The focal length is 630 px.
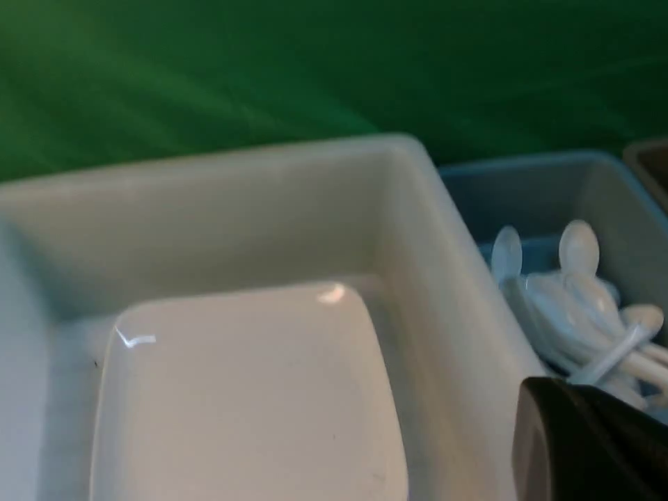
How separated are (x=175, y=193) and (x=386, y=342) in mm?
239

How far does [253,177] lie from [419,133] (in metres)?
0.167

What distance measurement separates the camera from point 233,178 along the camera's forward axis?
0.555m

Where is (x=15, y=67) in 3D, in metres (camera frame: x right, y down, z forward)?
(-0.241, -0.139, 0.478)

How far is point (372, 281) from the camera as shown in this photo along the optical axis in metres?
0.655

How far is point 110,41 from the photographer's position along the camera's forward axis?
1.578 ft

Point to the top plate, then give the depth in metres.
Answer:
(245, 397), 0.533 metres

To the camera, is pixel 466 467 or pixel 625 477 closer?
pixel 625 477

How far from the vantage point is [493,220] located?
0.675 meters

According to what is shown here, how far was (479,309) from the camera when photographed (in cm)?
45.9

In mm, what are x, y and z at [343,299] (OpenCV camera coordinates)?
(9, 46, 590)

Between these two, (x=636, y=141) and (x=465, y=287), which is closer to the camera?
(x=465, y=287)

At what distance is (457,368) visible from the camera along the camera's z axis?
0.504 meters

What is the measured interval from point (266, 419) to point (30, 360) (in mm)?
206

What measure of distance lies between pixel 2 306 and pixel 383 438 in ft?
1.048

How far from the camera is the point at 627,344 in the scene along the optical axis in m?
0.541

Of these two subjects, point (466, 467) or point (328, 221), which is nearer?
point (466, 467)

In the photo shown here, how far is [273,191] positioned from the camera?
572mm
